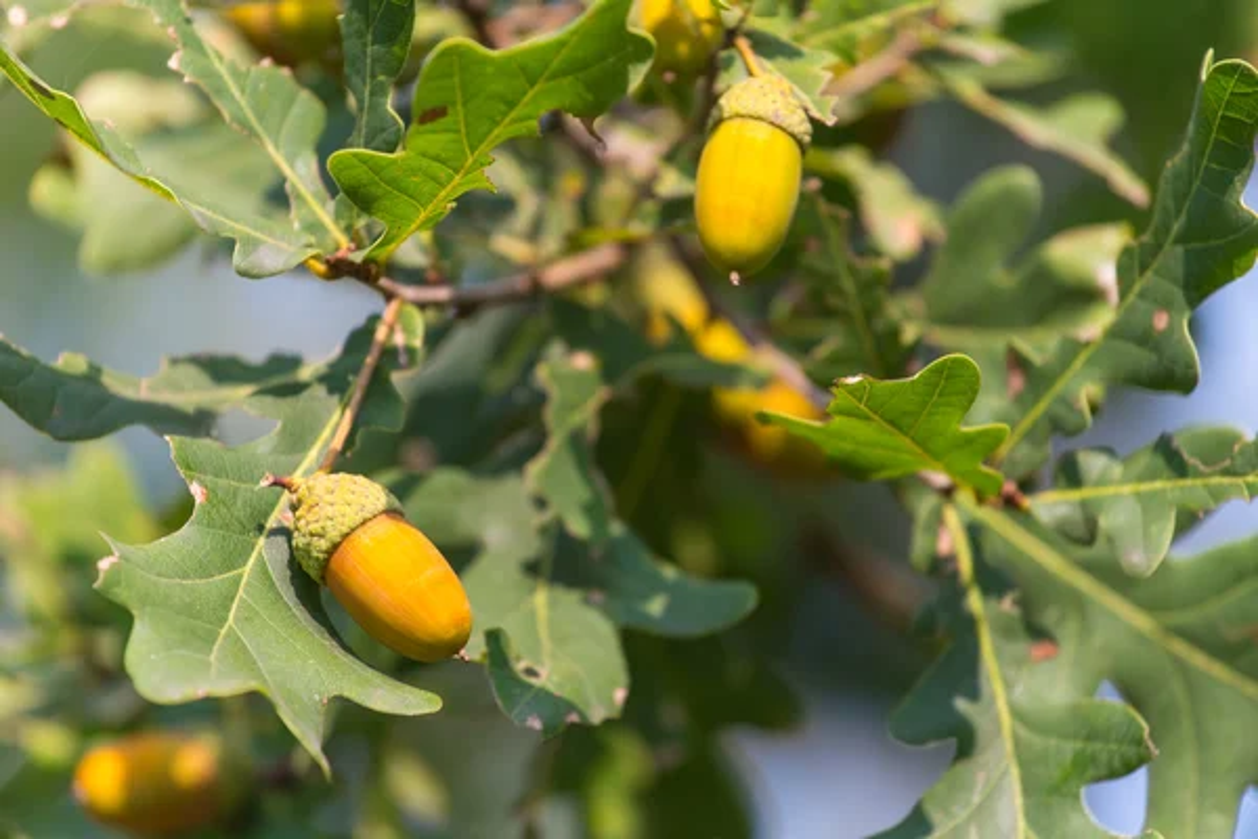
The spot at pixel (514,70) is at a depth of 24 centimeters.
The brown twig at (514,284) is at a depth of 32 centimeters.
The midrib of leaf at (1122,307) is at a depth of 28 centimeters.
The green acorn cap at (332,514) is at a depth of 25 centimeters.
